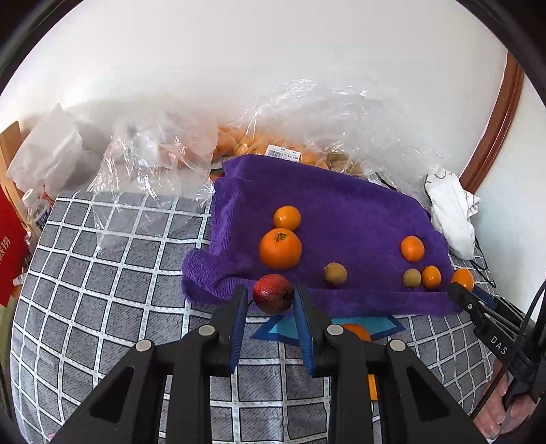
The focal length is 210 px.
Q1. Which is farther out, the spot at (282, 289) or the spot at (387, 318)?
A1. The spot at (387, 318)

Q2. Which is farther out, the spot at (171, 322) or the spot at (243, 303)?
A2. The spot at (171, 322)

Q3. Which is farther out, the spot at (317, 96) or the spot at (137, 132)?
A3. The spot at (317, 96)

